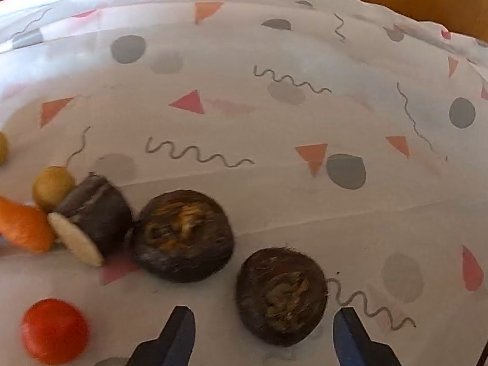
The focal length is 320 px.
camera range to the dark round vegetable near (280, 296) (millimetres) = 134
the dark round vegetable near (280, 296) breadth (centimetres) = 4.2
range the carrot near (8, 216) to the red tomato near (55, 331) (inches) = 2.3
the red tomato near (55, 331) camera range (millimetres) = 105
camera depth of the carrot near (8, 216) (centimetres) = 11.4
